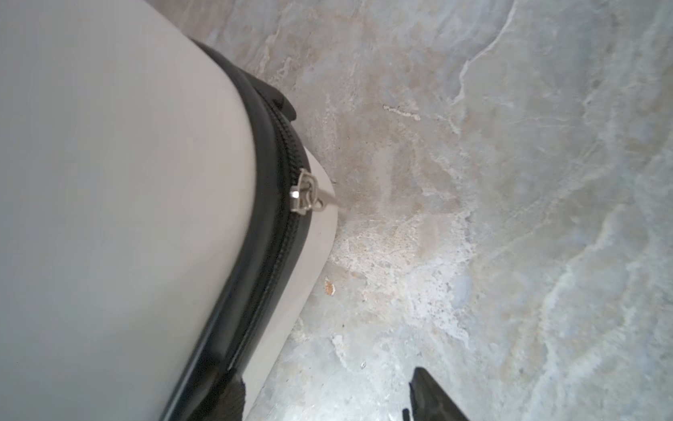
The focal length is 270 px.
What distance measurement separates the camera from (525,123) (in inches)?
6.90

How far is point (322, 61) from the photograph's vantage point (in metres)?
0.222

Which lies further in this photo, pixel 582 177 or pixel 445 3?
pixel 445 3

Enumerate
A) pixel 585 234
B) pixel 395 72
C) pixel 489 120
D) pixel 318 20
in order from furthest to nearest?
1. pixel 318 20
2. pixel 395 72
3. pixel 489 120
4. pixel 585 234

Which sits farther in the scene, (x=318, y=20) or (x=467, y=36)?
(x=318, y=20)

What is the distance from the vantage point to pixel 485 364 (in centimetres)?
16.3

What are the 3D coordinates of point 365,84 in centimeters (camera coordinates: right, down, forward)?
(2.1, -8.6, 20.9)

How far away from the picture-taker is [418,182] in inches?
7.43

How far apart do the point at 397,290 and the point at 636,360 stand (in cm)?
12.3

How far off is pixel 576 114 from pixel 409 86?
0.319ft

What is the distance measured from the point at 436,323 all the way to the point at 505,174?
9.7 centimetres

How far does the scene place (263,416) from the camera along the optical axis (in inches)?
7.82

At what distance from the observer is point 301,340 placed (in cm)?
19.8

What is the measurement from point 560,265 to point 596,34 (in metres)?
0.125

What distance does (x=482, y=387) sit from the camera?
0.162 metres

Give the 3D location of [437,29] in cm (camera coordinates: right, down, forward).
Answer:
(6.8, -11.5, 19.8)

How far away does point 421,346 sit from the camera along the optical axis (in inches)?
6.87
